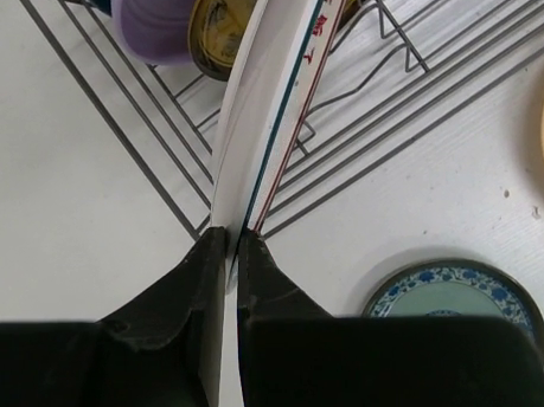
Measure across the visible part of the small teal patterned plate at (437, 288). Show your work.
Physical size ≈ 12.5 cm
Opposite edges: (385, 280), (540, 316)
Size in pixels = √((540 - 385)² + (316 - 280)²) = 159 px
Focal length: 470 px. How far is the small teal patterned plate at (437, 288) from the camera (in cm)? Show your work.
Depth = focal length · physical size / size in pixels = 470 · 12.5 / 159 = 36.9 cm
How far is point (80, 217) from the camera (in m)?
0.426
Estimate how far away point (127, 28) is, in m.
0.253
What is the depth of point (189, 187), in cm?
40.7
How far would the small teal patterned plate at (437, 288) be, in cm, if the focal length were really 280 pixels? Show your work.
Depth = focal length · physical size / size in pixels = 280 · 12.5 / 159 = 22.0 cm
